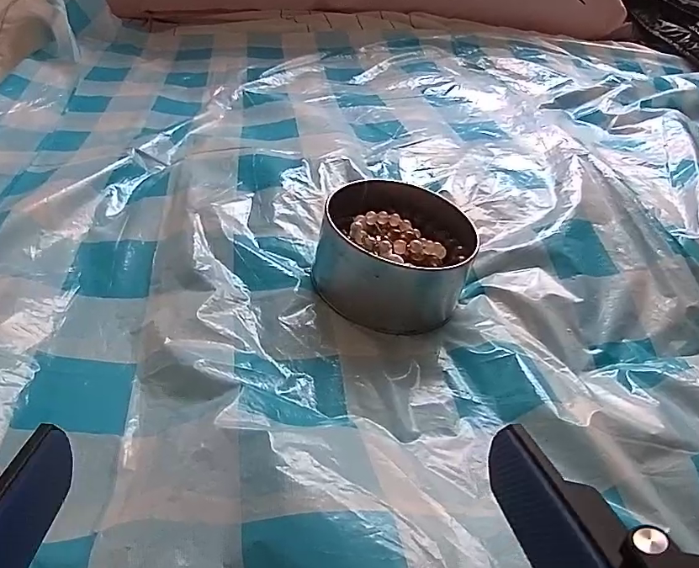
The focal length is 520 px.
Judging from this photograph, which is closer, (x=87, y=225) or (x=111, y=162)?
(x=87, y=225)

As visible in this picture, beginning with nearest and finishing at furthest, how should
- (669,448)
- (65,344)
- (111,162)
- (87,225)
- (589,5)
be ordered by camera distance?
(669,448) → (65,344) → (87,225) → (111,162) → (589,5)

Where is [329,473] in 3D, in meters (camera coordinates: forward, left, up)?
(0.194, 0.007, -0.074)

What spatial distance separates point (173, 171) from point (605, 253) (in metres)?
0.350

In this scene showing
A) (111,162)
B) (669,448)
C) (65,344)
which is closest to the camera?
(669,448)

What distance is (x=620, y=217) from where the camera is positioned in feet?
1.282

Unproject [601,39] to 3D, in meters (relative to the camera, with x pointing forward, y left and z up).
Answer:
(0.906, -0.542, 0.501)

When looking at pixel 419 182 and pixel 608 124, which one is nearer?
pixel 419 182

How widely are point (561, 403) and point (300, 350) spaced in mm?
141

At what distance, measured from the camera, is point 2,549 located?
0.220 feet

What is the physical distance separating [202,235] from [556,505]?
29.2cm

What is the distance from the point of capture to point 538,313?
0.321m

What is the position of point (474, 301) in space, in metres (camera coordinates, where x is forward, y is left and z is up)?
(0.334, -0.083, -0.011)

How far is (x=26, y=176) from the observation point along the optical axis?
1.213ft

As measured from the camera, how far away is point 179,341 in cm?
25.9

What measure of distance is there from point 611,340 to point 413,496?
194mm

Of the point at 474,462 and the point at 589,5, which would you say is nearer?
the point at 474,462

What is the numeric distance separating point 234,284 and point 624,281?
0.904ft

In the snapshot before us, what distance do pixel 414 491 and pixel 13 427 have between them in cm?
17.8

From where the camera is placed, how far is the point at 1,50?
1.744 ft

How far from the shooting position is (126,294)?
0.971ft

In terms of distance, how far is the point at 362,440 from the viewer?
22.3cm

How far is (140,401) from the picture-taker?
0.232 meters
